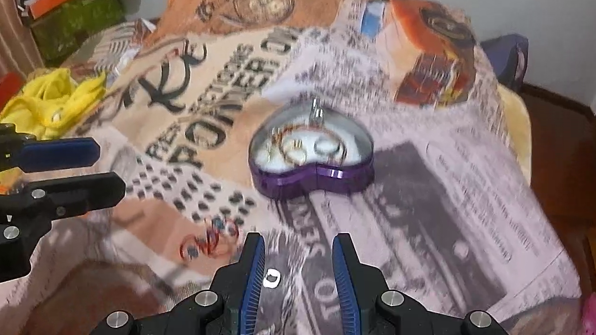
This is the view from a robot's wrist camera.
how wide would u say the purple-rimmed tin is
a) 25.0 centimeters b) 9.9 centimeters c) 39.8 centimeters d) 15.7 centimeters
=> b
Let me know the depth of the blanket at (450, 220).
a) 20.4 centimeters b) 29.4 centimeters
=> a
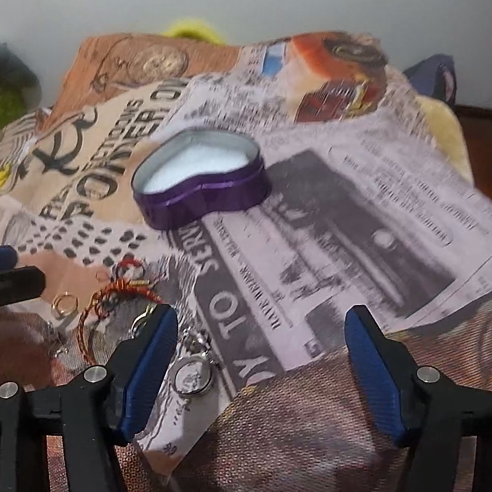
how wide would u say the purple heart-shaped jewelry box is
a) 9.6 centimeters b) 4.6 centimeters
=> a
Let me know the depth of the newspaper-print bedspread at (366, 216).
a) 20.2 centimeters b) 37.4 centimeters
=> a
